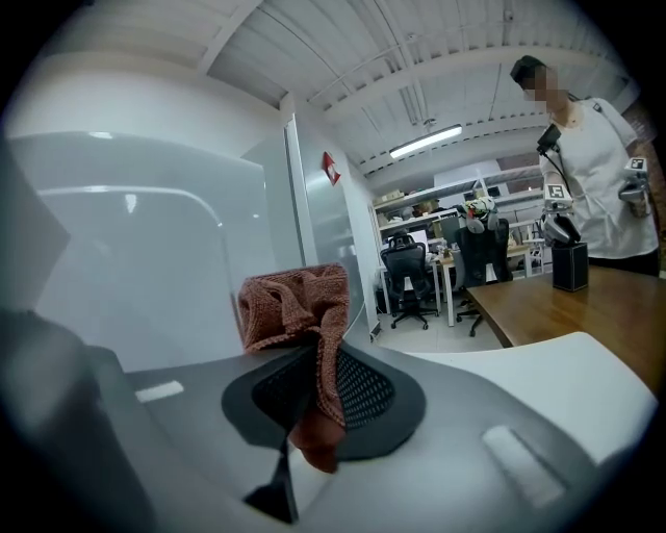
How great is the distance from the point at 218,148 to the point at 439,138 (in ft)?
9.043

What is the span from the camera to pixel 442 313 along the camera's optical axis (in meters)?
1.791

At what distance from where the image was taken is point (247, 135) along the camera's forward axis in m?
0.998

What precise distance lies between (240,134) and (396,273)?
2081mm

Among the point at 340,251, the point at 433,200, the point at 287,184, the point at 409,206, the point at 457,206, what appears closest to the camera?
the point at 287,184

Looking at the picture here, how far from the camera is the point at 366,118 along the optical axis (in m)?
1.793

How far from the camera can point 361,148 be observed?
8.167 ft

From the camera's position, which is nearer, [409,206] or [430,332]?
[430,332]

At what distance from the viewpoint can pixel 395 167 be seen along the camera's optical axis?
9.596ft

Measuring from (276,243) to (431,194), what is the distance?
290.2 centimetres

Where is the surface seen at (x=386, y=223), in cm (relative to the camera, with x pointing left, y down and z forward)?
(-105.6, -75.5, 285.1)

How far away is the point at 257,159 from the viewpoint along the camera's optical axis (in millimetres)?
554

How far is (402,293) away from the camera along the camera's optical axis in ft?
5.762

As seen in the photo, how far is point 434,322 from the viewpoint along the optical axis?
1669 millimetres

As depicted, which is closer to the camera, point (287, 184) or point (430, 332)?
point (287, 184)

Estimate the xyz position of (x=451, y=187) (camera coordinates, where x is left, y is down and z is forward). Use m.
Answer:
(-2.033, -1.272, 2.136)

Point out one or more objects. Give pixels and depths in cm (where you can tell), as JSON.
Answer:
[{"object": "cloth", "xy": [296, 307], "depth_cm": 9.7}, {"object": "microwave wall", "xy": [135, 259]}]

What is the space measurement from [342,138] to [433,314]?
3.010m
